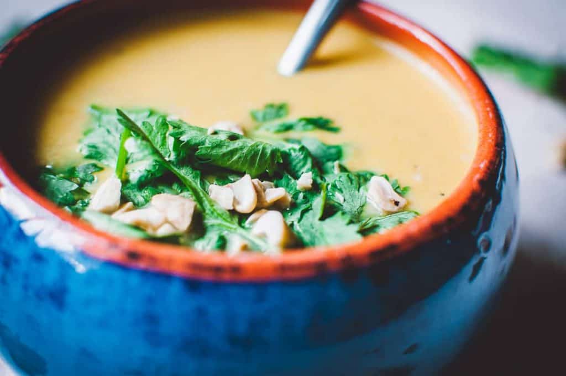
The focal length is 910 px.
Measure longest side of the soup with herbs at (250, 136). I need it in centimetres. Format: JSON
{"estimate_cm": 11.5}
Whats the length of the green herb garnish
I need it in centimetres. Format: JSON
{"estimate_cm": 8.7}
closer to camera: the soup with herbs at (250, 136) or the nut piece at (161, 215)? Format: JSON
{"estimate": "nut piece"}
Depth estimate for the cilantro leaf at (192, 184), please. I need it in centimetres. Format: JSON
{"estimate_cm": 20.6}
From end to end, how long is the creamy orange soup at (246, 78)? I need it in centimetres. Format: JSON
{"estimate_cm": 11.9}
